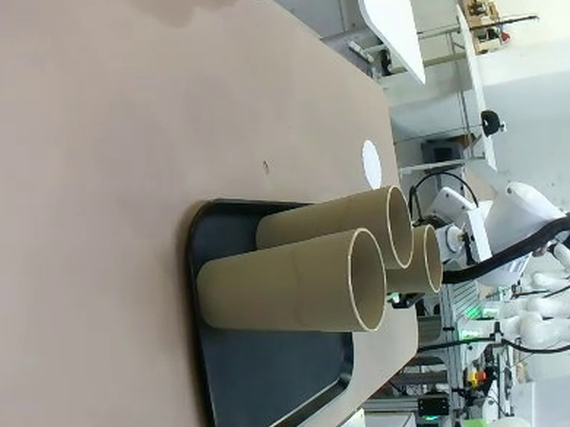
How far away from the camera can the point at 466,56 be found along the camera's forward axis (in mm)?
3523

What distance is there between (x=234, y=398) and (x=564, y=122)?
5486 millimetres

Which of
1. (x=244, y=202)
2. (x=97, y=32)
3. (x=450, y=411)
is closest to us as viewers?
(x=97, y=32)

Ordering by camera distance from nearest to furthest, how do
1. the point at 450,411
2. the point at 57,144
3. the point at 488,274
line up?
the point at 57,144
the point at 488,274
the point at 450,411

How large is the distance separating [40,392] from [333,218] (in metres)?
0.32

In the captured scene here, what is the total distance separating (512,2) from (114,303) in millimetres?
4993

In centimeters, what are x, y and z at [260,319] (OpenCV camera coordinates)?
(-2.1, 9.0, 44.8)

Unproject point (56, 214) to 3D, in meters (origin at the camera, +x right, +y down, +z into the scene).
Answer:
(-0.164, -0.001, 0.358)

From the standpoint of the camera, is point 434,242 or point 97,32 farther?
point 434,242

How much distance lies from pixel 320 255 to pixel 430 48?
4010 millimetres

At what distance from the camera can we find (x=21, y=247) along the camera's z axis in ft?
1.07

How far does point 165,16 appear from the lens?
0.50 meters

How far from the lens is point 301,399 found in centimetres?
62.5

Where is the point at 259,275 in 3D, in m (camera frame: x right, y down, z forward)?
(-0.022, 0.052, 0.442)

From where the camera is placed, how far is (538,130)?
5123 mm

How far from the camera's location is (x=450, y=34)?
3.92 meters

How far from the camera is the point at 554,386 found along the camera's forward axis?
2.36 meters

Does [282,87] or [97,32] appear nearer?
[97,32]

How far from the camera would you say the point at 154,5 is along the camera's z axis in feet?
1.58

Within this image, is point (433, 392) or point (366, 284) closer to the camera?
point (366, 284)

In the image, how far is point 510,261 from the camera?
2.316 feet

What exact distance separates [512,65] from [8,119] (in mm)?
4173

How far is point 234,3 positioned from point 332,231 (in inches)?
12.27
